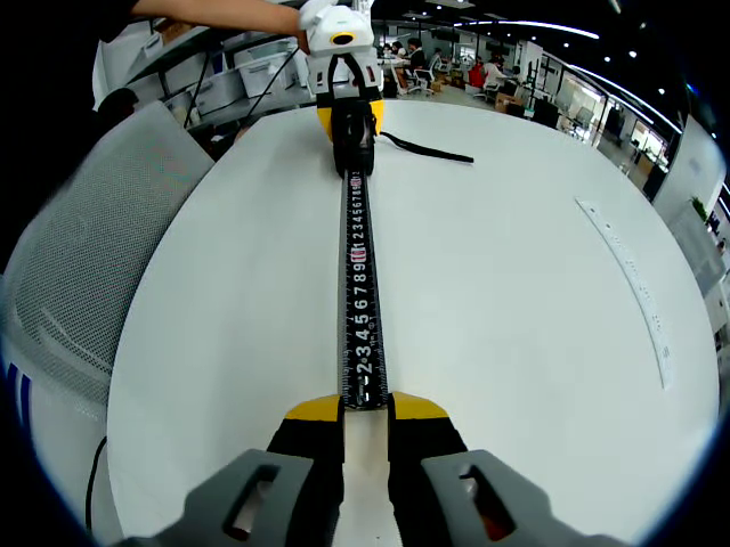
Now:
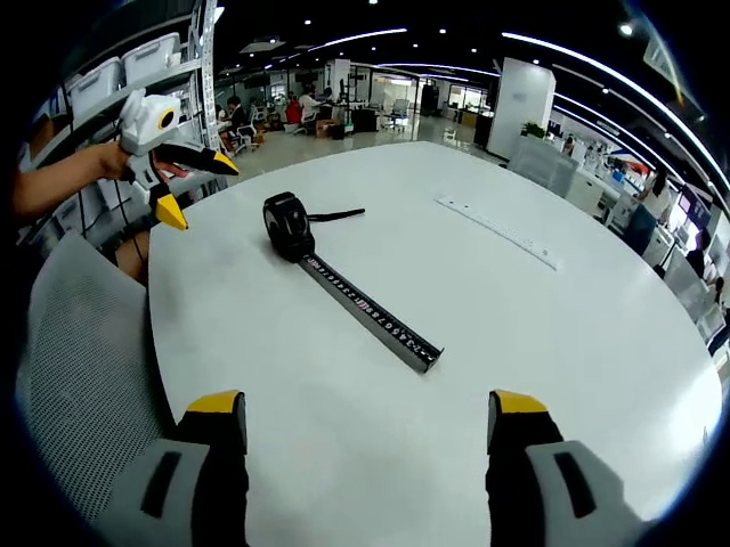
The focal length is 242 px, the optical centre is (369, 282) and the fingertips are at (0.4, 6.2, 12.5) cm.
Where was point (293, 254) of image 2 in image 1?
[341, 165]
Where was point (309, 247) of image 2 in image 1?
[366, 165]
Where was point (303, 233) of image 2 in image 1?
[361, 143]
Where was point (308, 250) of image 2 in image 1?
[363, 167]
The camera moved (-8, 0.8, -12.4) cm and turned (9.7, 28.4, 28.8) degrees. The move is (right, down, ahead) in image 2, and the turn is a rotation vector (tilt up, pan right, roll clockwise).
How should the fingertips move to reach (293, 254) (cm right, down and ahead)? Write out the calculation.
Same point in image 1: (341, 165)
Lens distortion: small
Without the rotation = (341, 165) rotated by (-9.7, -28.4, -28.8) degrees = (152, 254)
Disparity in x = 152 - 293 = -141 px
Pixels from centre = 152 - 369 = -217 px
Depth = (focal length * move right - pixels from centre * move ahead) / disparity = (242 * (-8) - (-217) * (-12.4)) / (-141) = (-1936 - 2690.8) / (-141) = -4626.8 / (-141) = 32.8 cm
Right of the camera ≈ -10.6 cm
Down from the camera ≈ -3.9 cm
From the fingertips = (right, down, depth) - fingertips = (-10.6, -3.9, 32.8) - (0.4, 6.2, 12.5) = (-11.0, -10.1, 20.3) cm
Between the fingers? no
